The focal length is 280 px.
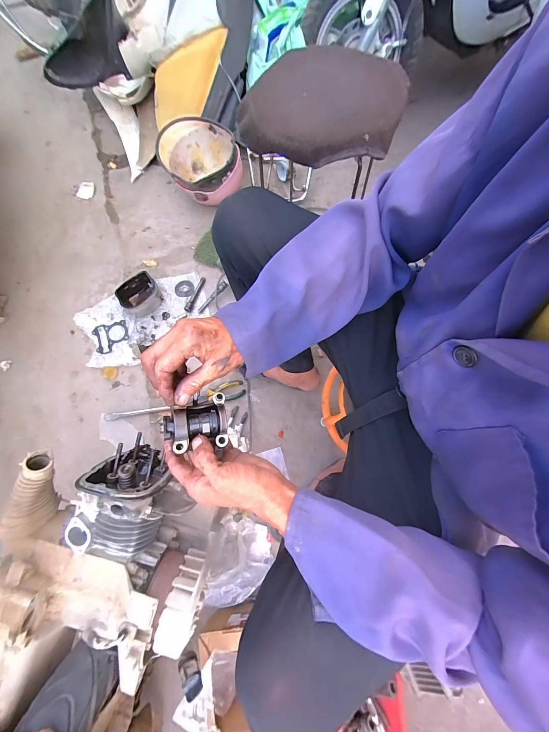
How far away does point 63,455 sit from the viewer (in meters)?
0.727

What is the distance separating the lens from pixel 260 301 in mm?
347

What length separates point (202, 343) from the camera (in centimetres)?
29.7

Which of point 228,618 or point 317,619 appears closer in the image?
point 317,619

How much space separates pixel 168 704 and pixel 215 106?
1.571 meters

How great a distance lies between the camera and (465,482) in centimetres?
28.0

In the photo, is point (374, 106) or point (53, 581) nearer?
point (53, 581)

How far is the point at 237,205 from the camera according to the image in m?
0.420

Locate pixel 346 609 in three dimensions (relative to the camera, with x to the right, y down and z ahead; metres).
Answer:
(0.072, 0.245, 0.279)

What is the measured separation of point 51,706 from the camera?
35.8cm

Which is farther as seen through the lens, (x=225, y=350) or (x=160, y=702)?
(x=160, y=702)

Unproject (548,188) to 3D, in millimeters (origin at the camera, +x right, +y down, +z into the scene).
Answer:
(181, -117, 183)

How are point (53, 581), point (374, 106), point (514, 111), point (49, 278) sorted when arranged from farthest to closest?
1. point (49, 278)
2. point (374, 106)
3. point (53, 581)
4. point (514, 111)

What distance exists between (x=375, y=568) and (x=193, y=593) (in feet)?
0.919

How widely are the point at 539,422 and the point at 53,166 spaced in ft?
4.634

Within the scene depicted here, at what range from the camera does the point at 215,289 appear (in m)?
0.851

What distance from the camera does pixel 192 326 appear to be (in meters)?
0.296

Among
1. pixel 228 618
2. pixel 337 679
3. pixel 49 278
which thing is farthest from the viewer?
pixel 49 278

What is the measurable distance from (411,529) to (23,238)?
126.7 cm

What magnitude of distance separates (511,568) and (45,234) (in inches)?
50.44

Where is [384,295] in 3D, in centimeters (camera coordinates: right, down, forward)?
(16.0, -10.2, 40.3)

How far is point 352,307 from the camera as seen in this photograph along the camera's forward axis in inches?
15.62

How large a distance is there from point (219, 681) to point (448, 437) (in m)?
0.632
